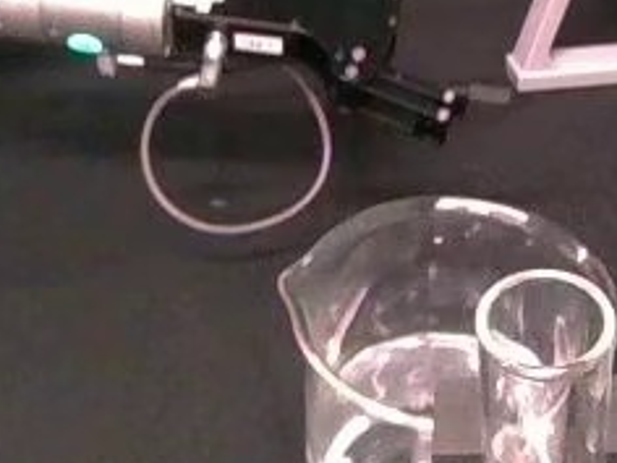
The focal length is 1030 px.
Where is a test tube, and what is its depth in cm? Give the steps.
Position in the image: (545, 320)
Opposite edges: (484, 444), (602, 444)
Span in the image = 602 - 484 = 118 px
Real span ≈ 1.6 cm
Distance = focal length × real span / span in the image = 1030 × 1.6 / 118 = 14.0 cm
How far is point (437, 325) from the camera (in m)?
0.341
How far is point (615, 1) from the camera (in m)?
0.728
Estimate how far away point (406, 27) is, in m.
0.674
